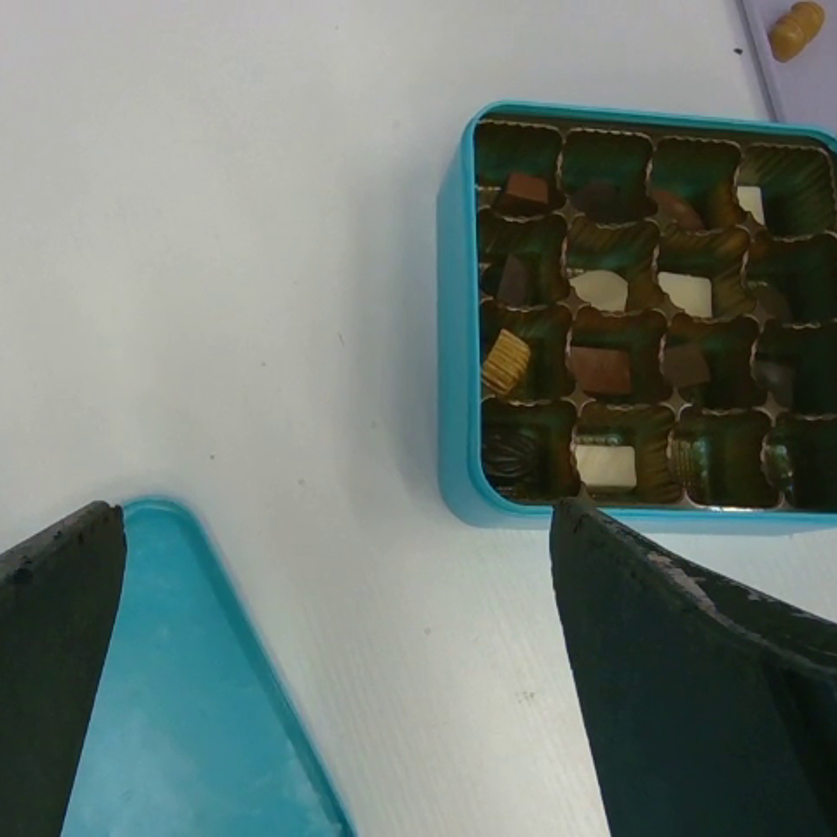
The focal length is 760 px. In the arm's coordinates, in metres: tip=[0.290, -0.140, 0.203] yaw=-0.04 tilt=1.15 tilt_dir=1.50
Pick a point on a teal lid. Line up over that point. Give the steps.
Teal lid: at (170, 733)
Spot straight below the gripper: (312, 577)
Gap right in the picture ~ -0.059 m
Gap up in the picture ~ -0.063 m
Picture right, in the arm's axes = (cos(yaw), sin(yaw)) = (cos(-0.04), sin(-0.04)) = (0.999, -0.040)
Picture up, in the arm's axes = (-sin(yaw), cos(yaw)) = (0.040, 0.999)
Move = gap right * picture right + gap up * picture up = -0.059 * (0.999, -0.040) + (-0.063) * (0.040, 0.999) = (-0.061, -0.061) m
Goal = tip + move = (0.290, -0.140) + (-0.061, -0.061) = (0.229, -0.201) m
Distance to move = sqrt((-0.061)**2 + (-0.061)**2) = 0.086 m
Lined up before the move (within 0.02 m)? 0.086 >= 0.02, so no
